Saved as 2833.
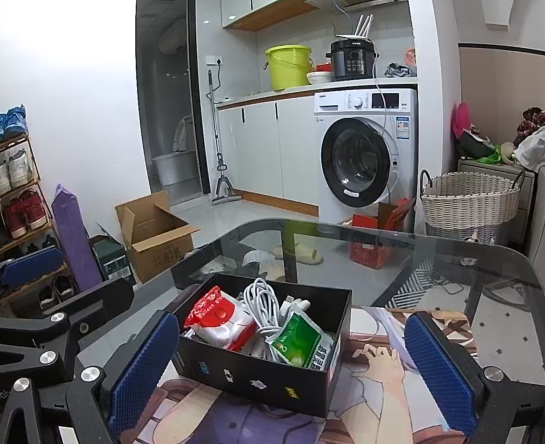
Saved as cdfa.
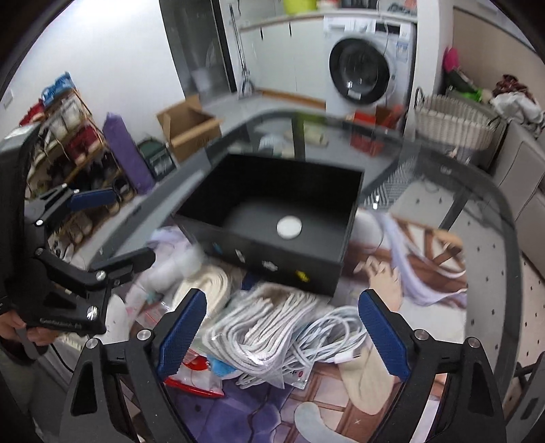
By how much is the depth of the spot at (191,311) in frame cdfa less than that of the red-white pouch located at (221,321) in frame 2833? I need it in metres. 0.171 m
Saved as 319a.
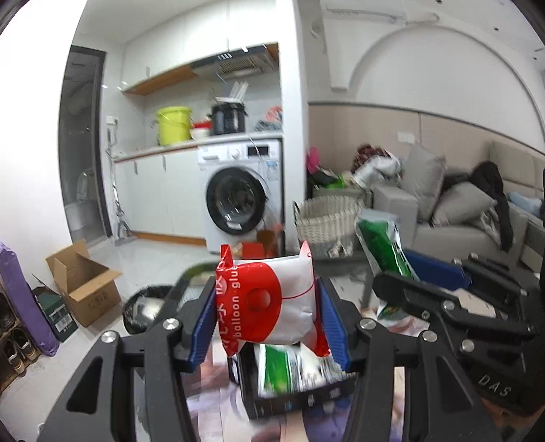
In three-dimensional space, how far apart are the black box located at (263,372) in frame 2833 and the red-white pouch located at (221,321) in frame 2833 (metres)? 0.067 m
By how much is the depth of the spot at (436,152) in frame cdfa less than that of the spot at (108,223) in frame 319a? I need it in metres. 1.466 m
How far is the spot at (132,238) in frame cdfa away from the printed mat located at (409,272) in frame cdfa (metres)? 0.454 m
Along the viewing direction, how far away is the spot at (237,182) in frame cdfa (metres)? 0.270 m
